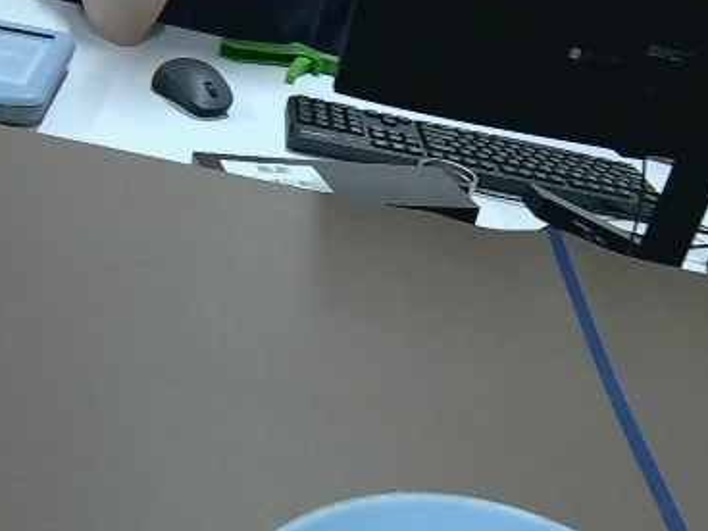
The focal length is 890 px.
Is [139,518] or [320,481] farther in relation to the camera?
[320,481]

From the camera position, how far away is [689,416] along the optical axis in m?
0.462

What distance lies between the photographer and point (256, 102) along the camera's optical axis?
1026mm

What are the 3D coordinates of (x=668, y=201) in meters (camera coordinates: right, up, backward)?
(0.241, 0.049, -0.686)

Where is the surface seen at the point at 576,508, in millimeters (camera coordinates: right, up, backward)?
(95, -104, -375)

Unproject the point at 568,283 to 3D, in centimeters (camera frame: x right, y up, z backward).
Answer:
(13.7, -1.2, -56.6)

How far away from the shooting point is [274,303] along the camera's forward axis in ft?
1.525

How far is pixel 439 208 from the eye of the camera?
716 mm

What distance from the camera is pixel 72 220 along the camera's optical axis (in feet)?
1.606

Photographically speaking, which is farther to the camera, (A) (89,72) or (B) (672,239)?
(A) (89,72)

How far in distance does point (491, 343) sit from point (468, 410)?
6.8cm

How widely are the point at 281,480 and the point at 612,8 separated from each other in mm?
491

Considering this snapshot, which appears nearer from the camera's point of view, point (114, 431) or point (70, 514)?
point (70, 514)

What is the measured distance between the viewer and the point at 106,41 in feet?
3.578

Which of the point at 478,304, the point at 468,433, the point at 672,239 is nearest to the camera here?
the point at 468,433

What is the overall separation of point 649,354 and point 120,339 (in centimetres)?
29.7

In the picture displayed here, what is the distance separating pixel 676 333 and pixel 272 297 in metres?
0.253

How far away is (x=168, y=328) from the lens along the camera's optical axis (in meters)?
0.421

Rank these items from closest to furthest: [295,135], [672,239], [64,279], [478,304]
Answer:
1. [64,279]
2. [478,304]
3. [672,239]
4. [295,135]

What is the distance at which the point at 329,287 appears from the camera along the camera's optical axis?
49.3cm

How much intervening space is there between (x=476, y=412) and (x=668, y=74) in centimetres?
41.9

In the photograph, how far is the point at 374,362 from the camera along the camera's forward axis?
438 millimetres

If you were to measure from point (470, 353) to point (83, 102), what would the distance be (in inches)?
23.38
